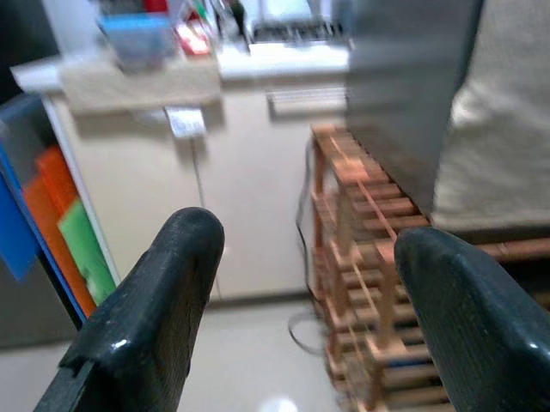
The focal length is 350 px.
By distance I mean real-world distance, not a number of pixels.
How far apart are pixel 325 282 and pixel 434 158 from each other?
1.964 feet

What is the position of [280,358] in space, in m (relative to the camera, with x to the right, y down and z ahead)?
(0.006, 0.418, 0.951)

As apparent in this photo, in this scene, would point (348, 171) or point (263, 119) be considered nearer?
point (348, 171)

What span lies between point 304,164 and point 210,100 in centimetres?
27.1

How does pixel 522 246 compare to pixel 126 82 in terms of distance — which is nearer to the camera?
pixel 522 246

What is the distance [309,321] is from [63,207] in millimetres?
737

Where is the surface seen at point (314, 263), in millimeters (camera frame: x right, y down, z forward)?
(103, 168, 1015)

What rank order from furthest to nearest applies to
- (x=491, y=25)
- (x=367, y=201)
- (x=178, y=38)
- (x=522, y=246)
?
1. (x=178, y=38)
2. (x=367, y=201)
3. (x=522, y=246)
4. (x=491, y=25)

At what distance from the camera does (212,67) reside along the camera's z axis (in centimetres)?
72.2

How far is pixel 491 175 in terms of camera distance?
1.268 feet

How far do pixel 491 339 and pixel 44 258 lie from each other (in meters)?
1.015

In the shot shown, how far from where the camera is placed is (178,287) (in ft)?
0.223

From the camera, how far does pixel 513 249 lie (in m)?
0.432

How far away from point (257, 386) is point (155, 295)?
946 mm

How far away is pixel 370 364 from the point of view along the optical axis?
562mm

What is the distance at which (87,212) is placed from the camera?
2.951 ft

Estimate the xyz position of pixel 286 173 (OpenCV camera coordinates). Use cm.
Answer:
(2.0, -7.8, 87.9)

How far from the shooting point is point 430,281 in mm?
85

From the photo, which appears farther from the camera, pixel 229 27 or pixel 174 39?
pixel 229 27

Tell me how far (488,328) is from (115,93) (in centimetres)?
81.0

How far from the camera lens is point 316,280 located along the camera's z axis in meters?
1.037

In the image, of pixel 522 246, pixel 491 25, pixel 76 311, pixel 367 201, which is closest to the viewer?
pixel 491 25

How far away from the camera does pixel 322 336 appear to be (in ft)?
3.264
